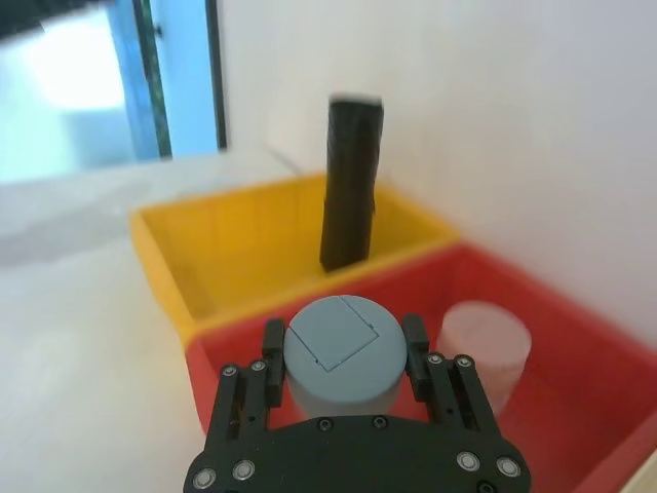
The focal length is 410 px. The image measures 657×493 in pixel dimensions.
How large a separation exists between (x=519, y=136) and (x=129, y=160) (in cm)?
208.2

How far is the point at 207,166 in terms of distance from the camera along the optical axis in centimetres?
61.9

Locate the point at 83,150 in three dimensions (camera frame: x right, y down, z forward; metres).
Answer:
(-1.148, -0.448, 1.861)

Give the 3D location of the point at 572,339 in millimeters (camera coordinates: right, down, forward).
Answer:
(163, 62, 269)

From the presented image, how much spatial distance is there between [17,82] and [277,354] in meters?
2.04

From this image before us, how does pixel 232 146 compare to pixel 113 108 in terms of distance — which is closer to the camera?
pixel 232 146

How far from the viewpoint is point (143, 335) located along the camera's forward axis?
32.4 cm

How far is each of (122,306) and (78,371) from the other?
69mm

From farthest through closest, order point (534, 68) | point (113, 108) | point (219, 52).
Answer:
1. point (113, 108)
2. point (219, 52)
3. point (534, 68)

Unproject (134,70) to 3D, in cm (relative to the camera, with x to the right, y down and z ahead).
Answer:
(-89.9, -81.2, 184.0)

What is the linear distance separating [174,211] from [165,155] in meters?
1.91

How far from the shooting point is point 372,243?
428 millimetres

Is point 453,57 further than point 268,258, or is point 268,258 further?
point 268,258

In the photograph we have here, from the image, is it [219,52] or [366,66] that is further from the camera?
[219,52]

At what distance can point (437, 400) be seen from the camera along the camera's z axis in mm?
136

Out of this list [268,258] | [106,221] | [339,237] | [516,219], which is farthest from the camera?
[106,221]

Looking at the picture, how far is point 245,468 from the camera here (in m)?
0.10

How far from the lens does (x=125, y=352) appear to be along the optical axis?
1.016 ft

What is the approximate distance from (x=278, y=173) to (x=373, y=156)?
309 mm

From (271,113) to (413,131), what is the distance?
13.28 inches

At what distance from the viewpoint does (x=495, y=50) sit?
1.009 ft

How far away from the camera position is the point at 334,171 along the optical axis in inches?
13.44

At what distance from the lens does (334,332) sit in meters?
0.16
